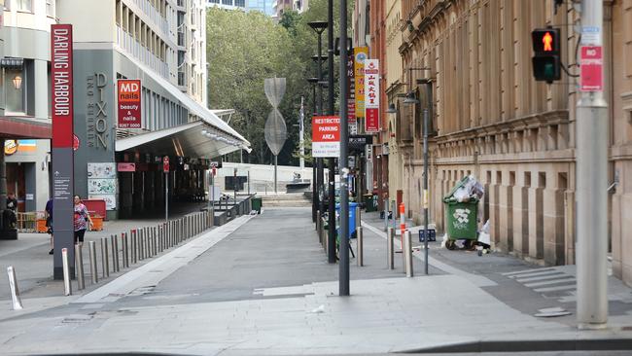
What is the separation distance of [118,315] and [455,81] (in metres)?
20.4

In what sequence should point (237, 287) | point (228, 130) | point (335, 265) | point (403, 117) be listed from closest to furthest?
point (237, 287)
point (335, 265)
point (403, 117)
point (228, 130)

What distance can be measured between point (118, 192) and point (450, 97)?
2439 cm

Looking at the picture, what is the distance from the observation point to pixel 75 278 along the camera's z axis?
77.3 ft

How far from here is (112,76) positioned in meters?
54.7

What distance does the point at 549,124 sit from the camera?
843 inches

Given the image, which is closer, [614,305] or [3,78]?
[614,305]

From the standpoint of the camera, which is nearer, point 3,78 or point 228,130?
point 3,78

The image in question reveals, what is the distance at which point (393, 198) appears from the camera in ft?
188

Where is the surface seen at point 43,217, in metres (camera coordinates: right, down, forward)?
(-11.24, 1.62, 44.91)

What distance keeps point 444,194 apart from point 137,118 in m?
21.0

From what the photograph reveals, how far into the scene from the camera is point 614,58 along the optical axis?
59.1 ft

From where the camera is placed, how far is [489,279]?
1938 centimetres

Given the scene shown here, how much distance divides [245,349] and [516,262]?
11860mm

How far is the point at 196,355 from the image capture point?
1216cm

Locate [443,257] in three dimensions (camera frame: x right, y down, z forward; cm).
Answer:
(302, 187, 2577)

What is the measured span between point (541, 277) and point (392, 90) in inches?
1568

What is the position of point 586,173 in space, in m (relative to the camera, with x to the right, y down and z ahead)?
(3.05, -0.05, 12.30)

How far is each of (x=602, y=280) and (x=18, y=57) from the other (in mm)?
39563

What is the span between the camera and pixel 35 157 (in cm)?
5103

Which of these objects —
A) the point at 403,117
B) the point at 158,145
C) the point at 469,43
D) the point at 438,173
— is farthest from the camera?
the point at 158,145

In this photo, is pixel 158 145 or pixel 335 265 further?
pixel 158 145

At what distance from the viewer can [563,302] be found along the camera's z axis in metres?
15.1
